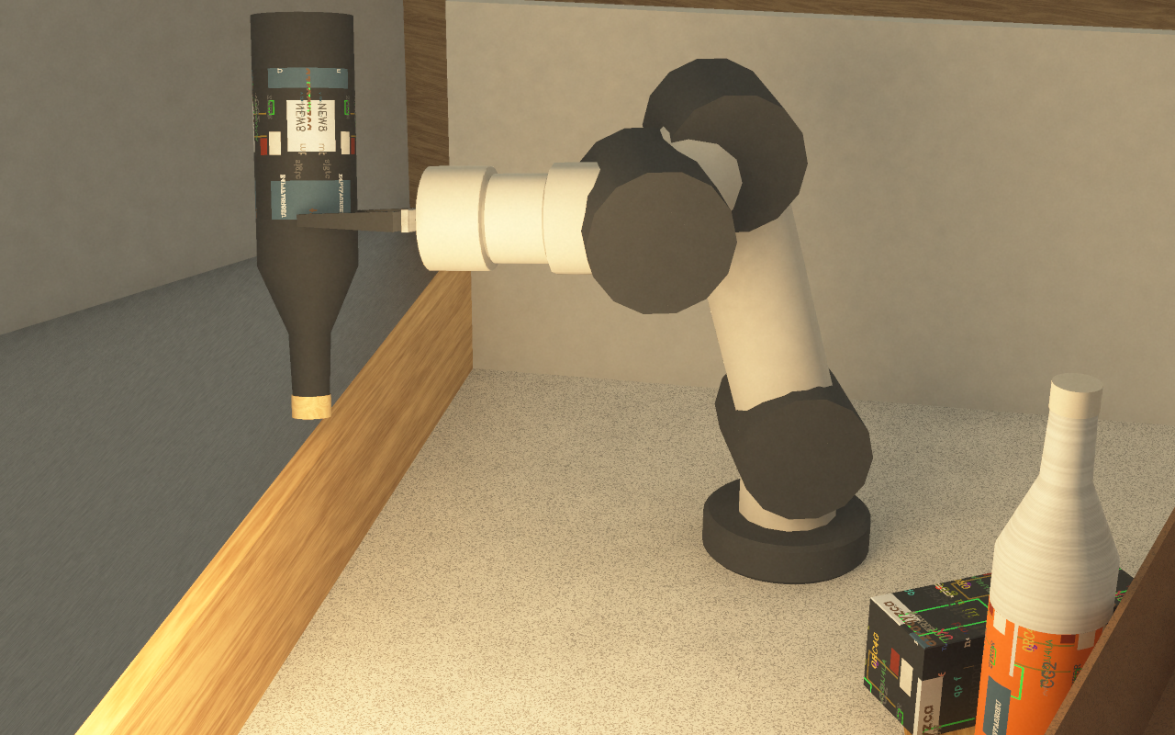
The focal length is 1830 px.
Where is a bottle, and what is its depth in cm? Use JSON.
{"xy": [1049, 575], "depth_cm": 110.3}
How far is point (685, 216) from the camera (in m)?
1.27
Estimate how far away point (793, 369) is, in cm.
142.8
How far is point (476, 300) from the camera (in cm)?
185.1
